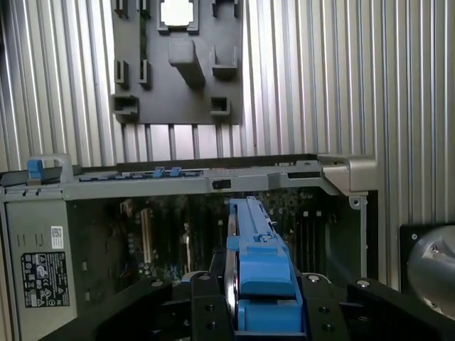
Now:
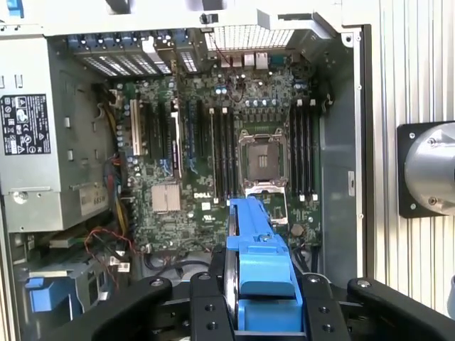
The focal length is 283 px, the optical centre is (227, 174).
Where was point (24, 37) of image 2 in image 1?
[44, 200]
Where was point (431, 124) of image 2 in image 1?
[433, 226]
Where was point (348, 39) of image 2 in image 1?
[355, 202]
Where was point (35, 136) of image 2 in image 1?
[55, 290]
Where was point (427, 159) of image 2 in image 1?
[430, 266]
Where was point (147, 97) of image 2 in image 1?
[157, 205]
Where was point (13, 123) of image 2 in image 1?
[33, 278]
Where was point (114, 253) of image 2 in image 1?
out of view
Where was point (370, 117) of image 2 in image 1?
[375, 268]
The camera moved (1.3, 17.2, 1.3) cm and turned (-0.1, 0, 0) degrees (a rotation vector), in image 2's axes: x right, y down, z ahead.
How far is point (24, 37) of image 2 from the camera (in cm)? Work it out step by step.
Match in image 1: (44, 200)
Lens distortion: small
Without the rotation = (44, 200) rotated by (0.1, 0, 0) degrees = (44, 200)
Parallax in y = 200 − 37 = 163 px
Pixels from centre = 200 − 174 = 26 px
Depth = (focal length × move down − pixels from centre × move ahead) ÷ parallax = (283 × 17.2 − 26 × 1.3) ÷ 163 = (4867.6 − 33.8) ÷ 163 = 4833.8 ÷ 163 = 29.7 cm
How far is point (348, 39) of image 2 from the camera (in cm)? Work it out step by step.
Match in image 1: (355, 202)
Lens distortion: small
Without the rotation = (355, 202) rotated by (0.1, 0, 0) degrees = (355, 202)
Parallax in y = 202 − 39 = 163 px
Pixels from centre = 202 − 174 = 28 px
Depth = (focal length × move down − pixels from centre × move ahead) ÷ parallax = (283 × 17.2 − 28 × 1.3) ÷ 163 = (4867.6 − 36.4) ÷ 163 = 4831.2 ÷ 163 = 29.6 cm
